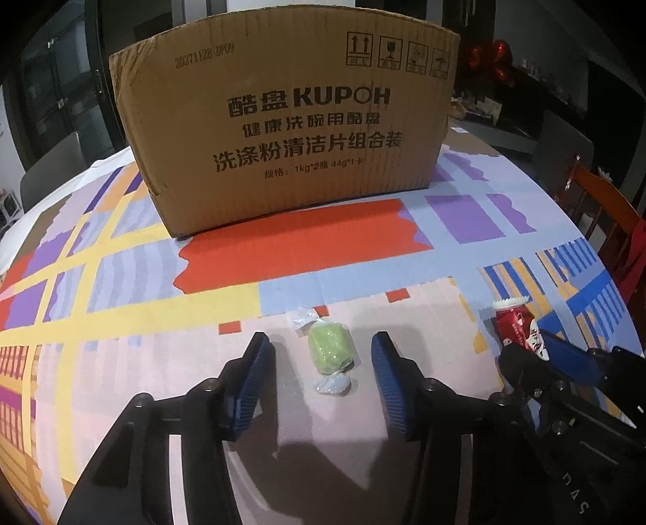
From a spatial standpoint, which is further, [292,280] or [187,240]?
[187,240]

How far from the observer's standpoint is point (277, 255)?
0.544 feet

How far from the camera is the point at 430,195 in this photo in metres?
0.210

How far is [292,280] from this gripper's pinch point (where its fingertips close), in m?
0.042

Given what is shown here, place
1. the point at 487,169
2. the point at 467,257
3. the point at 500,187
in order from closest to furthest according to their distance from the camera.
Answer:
the point at 467,257 → the point at 500,187 → the point at 487,169

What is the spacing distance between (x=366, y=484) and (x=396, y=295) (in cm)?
10.8

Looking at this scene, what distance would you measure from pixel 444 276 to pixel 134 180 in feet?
1.279

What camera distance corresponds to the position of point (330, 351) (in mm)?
115

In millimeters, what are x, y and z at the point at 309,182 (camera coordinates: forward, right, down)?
(174, -8, -68)

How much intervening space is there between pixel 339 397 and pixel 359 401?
0.010m

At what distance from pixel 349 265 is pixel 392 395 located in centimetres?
9.3

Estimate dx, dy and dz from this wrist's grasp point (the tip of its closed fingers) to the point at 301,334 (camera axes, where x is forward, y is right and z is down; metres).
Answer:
(0.001, -0.010, -0.003)

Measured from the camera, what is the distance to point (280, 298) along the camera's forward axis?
145 mm

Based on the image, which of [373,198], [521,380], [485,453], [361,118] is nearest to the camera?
[485,453]

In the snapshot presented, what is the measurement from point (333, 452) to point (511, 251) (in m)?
0.204

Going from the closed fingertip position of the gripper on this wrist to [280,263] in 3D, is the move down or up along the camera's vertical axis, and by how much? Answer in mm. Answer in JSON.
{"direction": "up", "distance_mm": 42}

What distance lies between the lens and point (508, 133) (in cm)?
168.8

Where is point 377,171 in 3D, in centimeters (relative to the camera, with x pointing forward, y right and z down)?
(18.2, 4.6, -8.2)

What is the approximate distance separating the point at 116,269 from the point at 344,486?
225 mm

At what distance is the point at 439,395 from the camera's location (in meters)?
0.068

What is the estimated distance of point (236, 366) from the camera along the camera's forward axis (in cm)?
8.8

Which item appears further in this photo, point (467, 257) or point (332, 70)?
point (467, 257)

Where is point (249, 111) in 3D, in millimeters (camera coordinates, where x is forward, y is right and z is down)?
(118, -41, -95)

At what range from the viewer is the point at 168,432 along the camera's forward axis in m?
0.062

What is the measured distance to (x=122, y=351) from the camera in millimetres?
119

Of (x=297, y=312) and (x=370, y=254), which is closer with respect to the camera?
(x=297, y=312)

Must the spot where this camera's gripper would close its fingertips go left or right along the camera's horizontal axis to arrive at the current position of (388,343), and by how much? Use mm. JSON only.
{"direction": "right", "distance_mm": 30}
